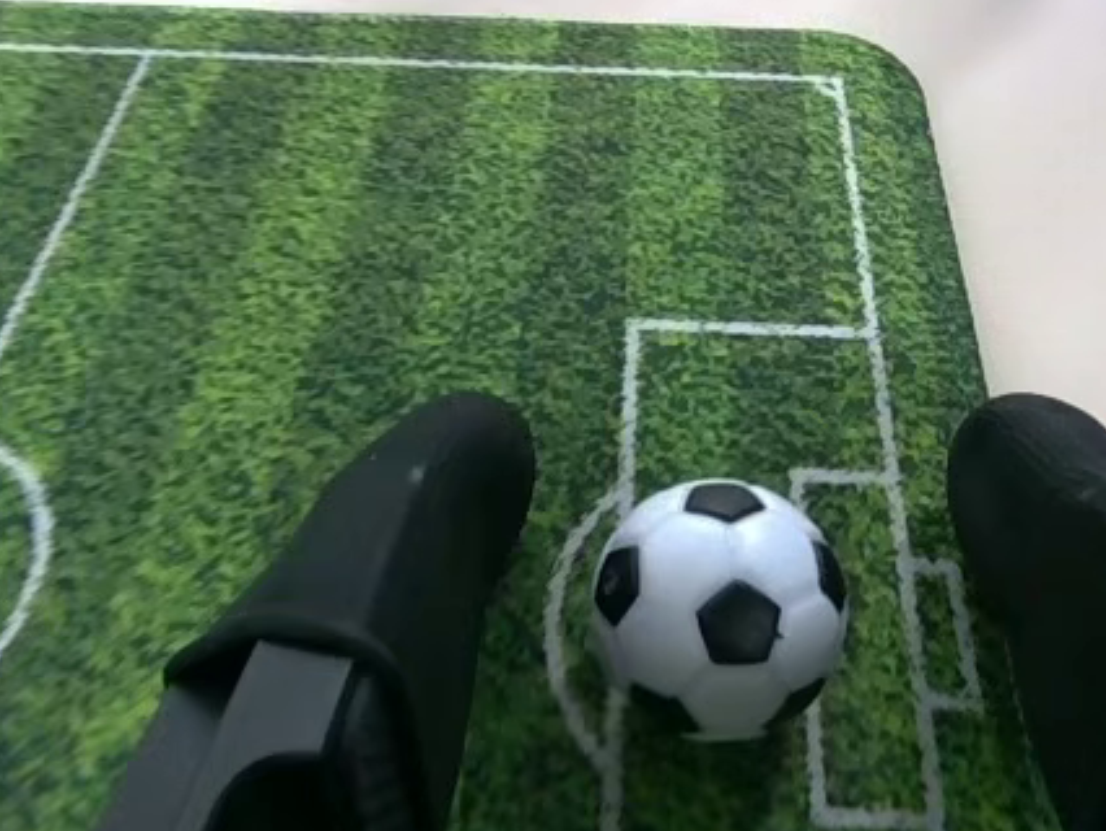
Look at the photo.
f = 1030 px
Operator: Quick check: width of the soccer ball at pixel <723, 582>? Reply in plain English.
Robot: To fit around the soccer ball at pixel <723, 582>, the fingers should spread 2.2 cm.
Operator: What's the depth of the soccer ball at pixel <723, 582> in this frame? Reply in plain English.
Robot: The distance from the camera to the soccer ball at pixel <723, 582> is 8.8 cm.
